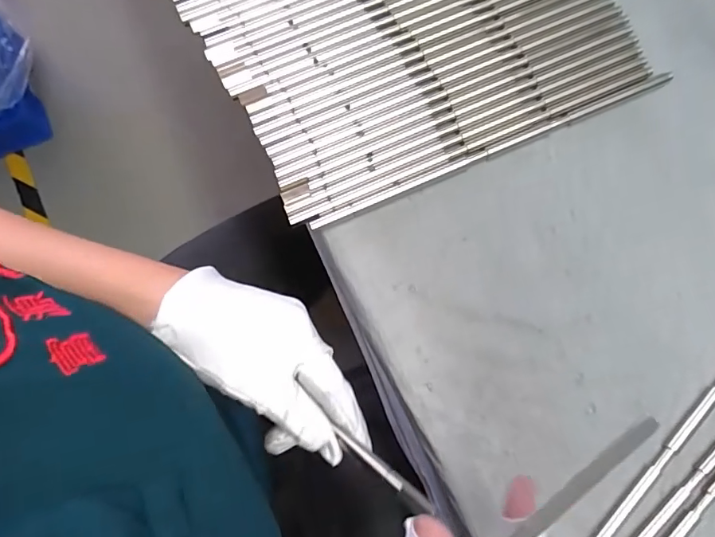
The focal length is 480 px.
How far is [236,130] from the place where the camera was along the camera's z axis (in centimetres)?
115.6

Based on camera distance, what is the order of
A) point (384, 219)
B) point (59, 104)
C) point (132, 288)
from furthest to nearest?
1. point (59, 104)
2. point (384, 219)
3. point (132, 288)

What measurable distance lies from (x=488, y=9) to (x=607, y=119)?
0.108m

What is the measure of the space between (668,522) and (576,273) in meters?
0.146

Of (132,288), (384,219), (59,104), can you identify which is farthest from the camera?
(59,104)

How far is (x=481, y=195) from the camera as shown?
308mm

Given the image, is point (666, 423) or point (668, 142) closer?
point (666, 423)

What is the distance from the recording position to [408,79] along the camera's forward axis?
0.320 metres

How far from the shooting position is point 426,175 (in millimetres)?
308

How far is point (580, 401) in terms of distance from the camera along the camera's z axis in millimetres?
282

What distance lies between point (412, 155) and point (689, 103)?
0.189m

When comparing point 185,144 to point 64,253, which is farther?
point 185,144

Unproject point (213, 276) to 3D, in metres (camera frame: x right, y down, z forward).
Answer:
(-0.081, 0.004, 0.270)

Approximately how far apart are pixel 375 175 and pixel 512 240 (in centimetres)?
9.6

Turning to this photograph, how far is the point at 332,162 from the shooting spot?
308 millimetres

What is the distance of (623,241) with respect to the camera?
0.302 meters

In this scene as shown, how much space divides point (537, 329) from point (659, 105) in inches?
6.78

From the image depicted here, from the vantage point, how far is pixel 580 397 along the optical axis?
0.925 feet

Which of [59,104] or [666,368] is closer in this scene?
[666,368]

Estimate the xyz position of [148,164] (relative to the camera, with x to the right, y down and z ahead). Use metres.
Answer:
(-0.496, -0.247, 1.143)

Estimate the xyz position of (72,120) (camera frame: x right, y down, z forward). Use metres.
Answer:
(-0.658, -0.341, 1.112)

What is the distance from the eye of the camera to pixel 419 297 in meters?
0.296

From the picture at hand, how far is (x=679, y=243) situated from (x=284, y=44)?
11.17 inches
